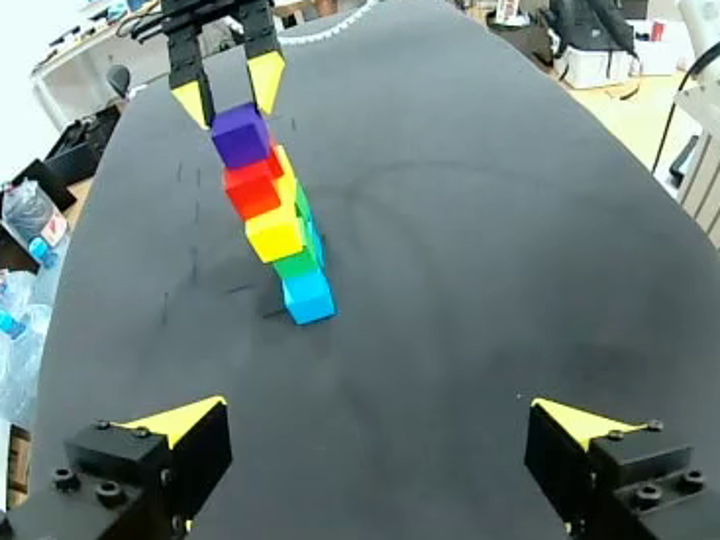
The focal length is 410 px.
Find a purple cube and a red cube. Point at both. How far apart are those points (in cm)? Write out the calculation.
Purple cube: pixel (242, 136), depth ≈ 24.1 cm
Red cube: pixel (250, 185), depth ≈ 25.6 cm
Gap in the image plane ≈ 2.9 cm
Depth gap = 25.6 - 24.1 = 1.5 cm
Total distance = sqrt(gap in the image plane^2 + depth gap^2) = sqrt(2.9^2 + 1.5^2) = 3.3 cm
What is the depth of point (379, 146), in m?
0.442
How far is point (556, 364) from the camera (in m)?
0.262
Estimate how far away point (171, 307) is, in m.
0.354
